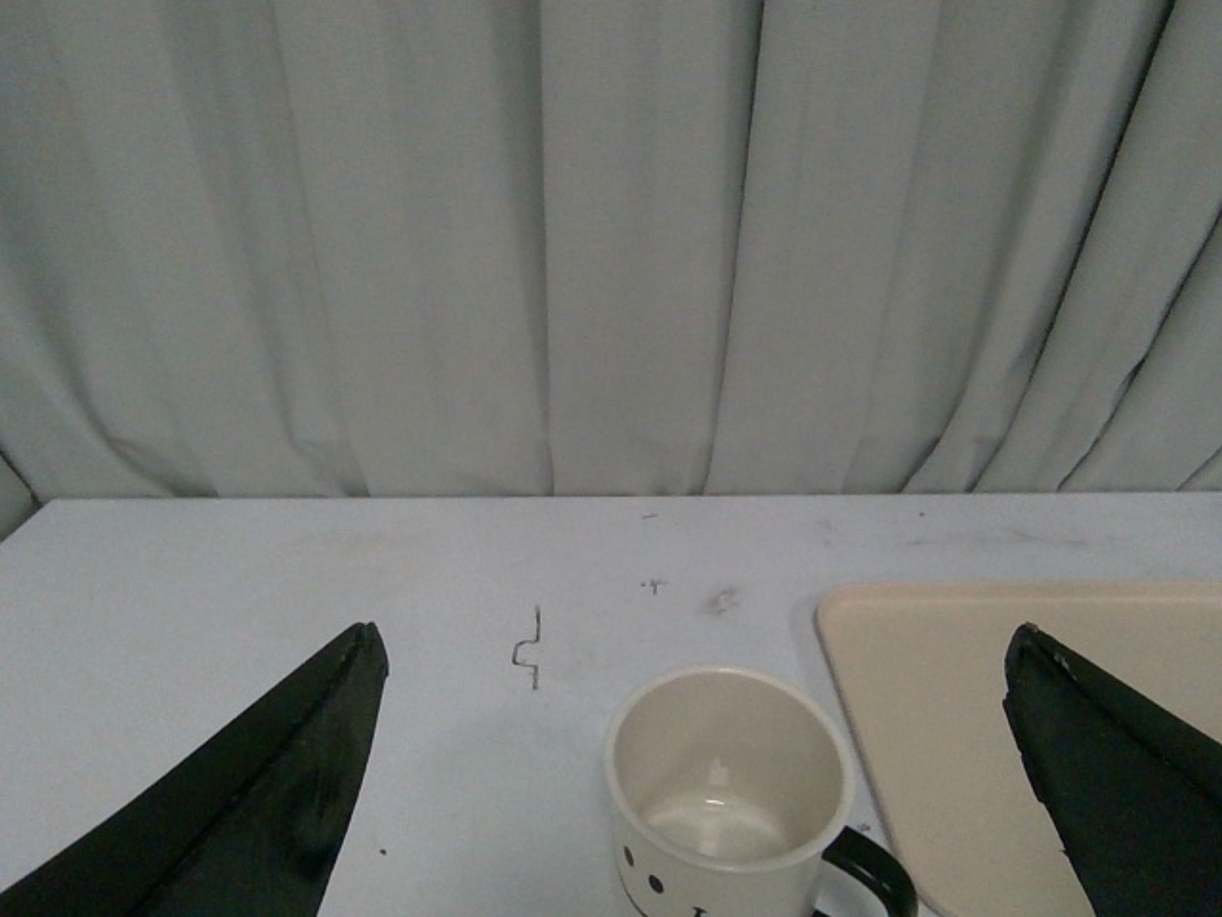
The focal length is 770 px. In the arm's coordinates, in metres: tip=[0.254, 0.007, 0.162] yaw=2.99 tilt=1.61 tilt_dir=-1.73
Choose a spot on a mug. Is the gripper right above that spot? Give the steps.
Mug: pixel (726, 786)
Spot straight below the gripper: below the image
Offset right in the image ≈ 0.056 m
Offset up in the image ≈ 0.179 m
Image right, in the arm's axes = (cos(yaw), sin(yaw)) = (cos(2.99), sin(2.99)) = (-0.989, 0.151)
Image up, in the arm's axes = (-sin(yaw), cos(yaw)) = (-0.151, -0.989)
Move = offset right × image right + offset up × image up = 0.056 × (-0.989, 0.151) + 0.179 × (-0.151, -0.989) = (-0.082, -0.169) m
New position = tip + move = (0.254, 0.007) + (-0.082, -0.169) = (0.172, -0.162) m
Distance to move = √((-0.082)² + (-0.169)²) = 0.188 m
Lined up (within 0.02 m)? 0.188 ≥ 0.02, so no
